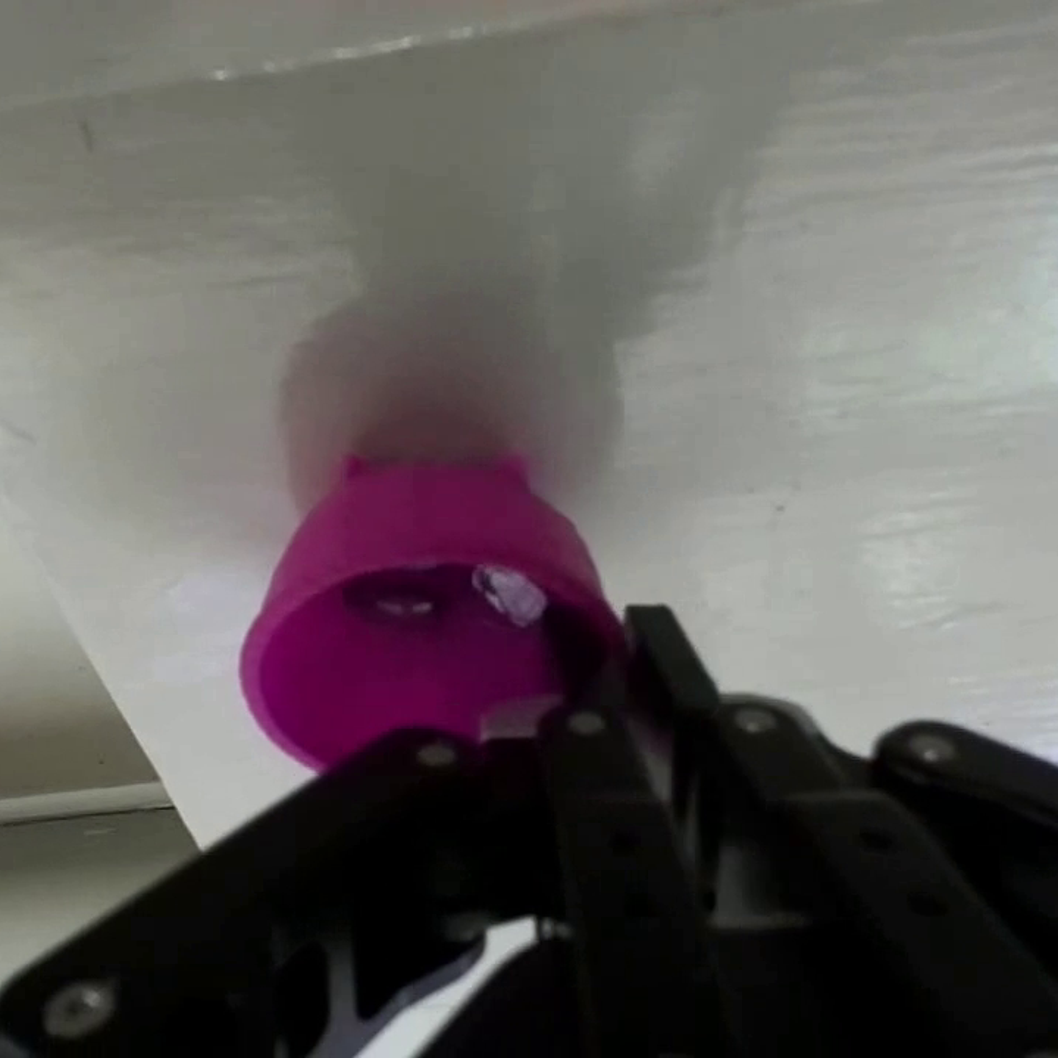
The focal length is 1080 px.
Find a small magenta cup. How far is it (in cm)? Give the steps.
Position in the image: (429, 513)
Edge pixels: (246, 636), (589, 560)
Span in pixels = √((589 − 246)² + (636 − 560)²) = 351 px
Actual span ≈ 5.2 cm
Depth = focal length × actual span ÷ span in pixels = 1080 × 5.2 ÷ 351 = 16.0 cm
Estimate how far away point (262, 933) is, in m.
0.09
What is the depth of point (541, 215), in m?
0.15
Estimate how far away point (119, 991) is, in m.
0.09
